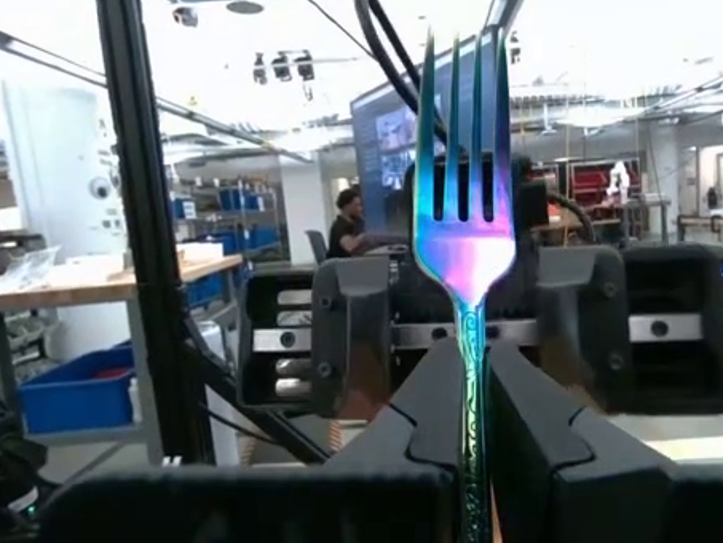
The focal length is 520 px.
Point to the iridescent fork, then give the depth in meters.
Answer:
(463, 225), 0.116 meters

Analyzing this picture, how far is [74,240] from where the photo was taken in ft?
12.385

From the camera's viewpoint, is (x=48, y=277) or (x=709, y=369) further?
(x=48, y=277)

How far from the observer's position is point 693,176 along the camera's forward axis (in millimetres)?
4848

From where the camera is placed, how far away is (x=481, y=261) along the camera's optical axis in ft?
0.367

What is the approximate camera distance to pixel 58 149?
3.731 metres

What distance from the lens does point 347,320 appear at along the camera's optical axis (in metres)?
0.190

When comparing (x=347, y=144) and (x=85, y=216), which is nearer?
(x=85, y=216)

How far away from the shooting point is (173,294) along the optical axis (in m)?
0.581

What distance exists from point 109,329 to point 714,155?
5.484 metres

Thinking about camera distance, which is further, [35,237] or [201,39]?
[201,39]

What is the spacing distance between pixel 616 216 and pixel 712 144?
3.730 ft

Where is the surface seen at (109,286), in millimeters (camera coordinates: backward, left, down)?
(-1962, 894, 56)

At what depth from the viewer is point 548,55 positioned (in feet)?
16.139

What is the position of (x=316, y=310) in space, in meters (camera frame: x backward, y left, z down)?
(-0.195, 0.016, 0.015)

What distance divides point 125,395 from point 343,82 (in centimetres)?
379.5

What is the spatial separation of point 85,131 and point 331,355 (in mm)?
4131

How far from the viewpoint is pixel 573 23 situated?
15.692 feet
